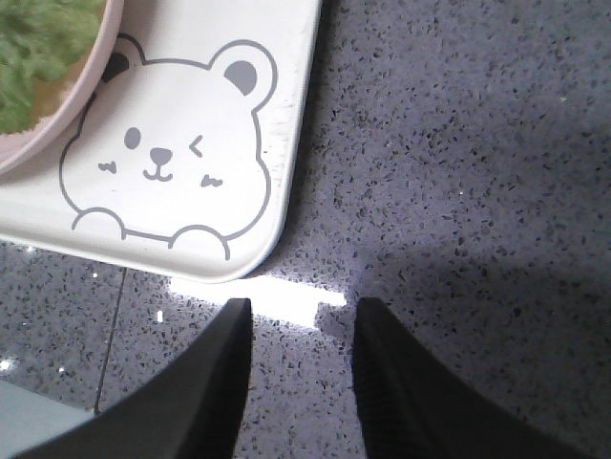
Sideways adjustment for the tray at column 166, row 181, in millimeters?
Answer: Left 65 mm.
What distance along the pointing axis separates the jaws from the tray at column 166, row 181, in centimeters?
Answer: 11.7 cm.
